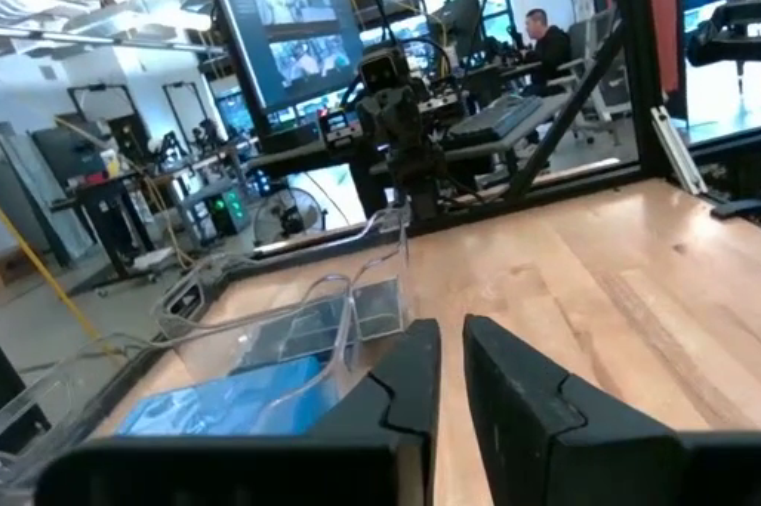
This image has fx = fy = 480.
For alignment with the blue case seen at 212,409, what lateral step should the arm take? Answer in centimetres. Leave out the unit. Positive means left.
17
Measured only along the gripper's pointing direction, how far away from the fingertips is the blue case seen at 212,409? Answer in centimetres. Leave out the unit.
23
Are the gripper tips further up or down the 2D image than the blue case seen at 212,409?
up
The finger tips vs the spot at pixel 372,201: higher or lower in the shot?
lower
